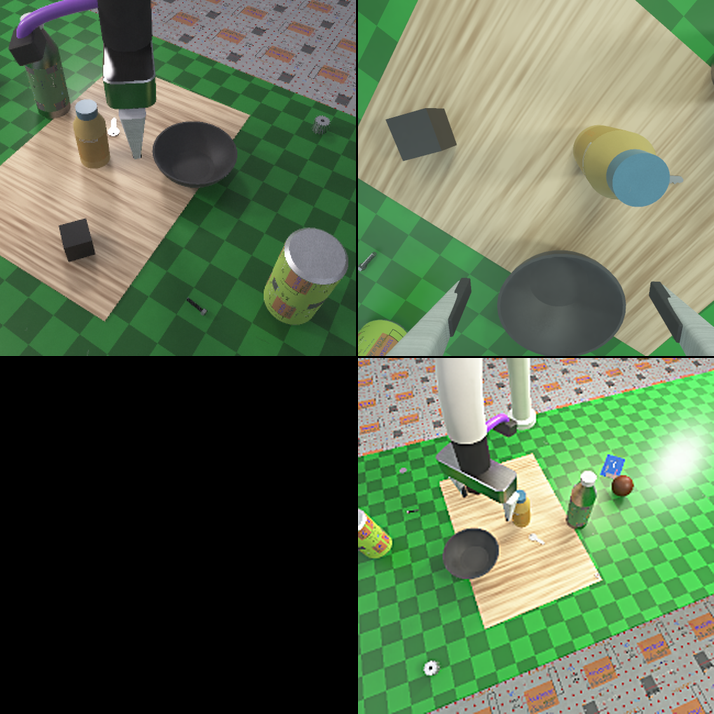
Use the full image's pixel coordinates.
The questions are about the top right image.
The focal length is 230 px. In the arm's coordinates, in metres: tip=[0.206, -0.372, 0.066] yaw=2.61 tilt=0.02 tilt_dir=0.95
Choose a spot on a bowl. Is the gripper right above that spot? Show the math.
Bowl: at (561, 304)
Where the gripper would land: (552, 212)
Offset right in the picture ≈ 0.012 m
Offset up in the picture ≈ -0.115 m
Picture right, in the arm's axes = (cos(yaw), sin(yaw)) = (cos(2.61), sin(2.61)) = (-0.862, 0.507)
Picture up, in the arm's axes = (-sin(yaw), cos(yaw)) = (-0.507, -0.862)
Move = offset right × picture right + offset up × picture up = 0.012 × (-0.862, 0.507) + (-0.115) × (-0.507, -0.862) = (0.048, 0.105) m
New position = tip + move = (0.206, -0.372) + (0.048, 0.105) = (0.254, -0.267) m
Length of the move = √(0.048² + 0.105²) = 0.115 m
Lined up (within 0.02 m)? 0.115 ≥ 0.02, so no
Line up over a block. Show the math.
Block: at (421, 132)
Where the gripper would land: (552, 212)
Offset right in the picture ≈ -0.111 m
Offset up in the picture ≈ 0.087 m
Picture right, in the arm's axes = (cos(yaw), sin(yaw)) = (cos(2.61), sin(2.61)) = (-0.862, 0.507)
Picture up, in the arm's axes = (-sin(yaw), cos(yaw)) = (-0.507, -0.862)
Move = offset right × picture right + offset up × picture up = -0.111 × (-0.862, 0.507) + 0.087 × (-0.507, -0.862) = (0.052, -0.131) m
New position = tip + move = (0.206, -0.372) + (0.052, -0.131) = (0.258, -0.503) m
Length of the move = √(0.052² + (-0.131)²) = 0.141 m
Lined up before the move (within 0.02 m)? 0.141 ≥ 0.02, so no
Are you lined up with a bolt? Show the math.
Bolt: at (366, 262)
Where the gripper would land: (552, 212)
Offset right in the picture ≈ -0.212 m
Offset up in the picture ≈ -0.063 m
Picture right, in the arm's axes = (cos(yaw), sin(yaw)) = (cos(2.61), sin(2.61)) = (-0.862, 0.507)
Picture up, in the arm's axes = (-sin(yaw), cos(yaw)) = (-0.507, -0.862)
Move = offset right × picture right + offset up × picture up = -0.212 × (-0.862, 0.507) + (-0.063) × (-0.507, -0.862) = (0.215, -0.053) m
New position = tip + move = (0.206, -0.372) + (0.215, -0.053) = (0.421, -0.425) m
Length of the move = √(0.215² + (-0.053)²) = 0.221 m
Lined up (within 0.02 m)? 0.221 ≥ 0.02, so no
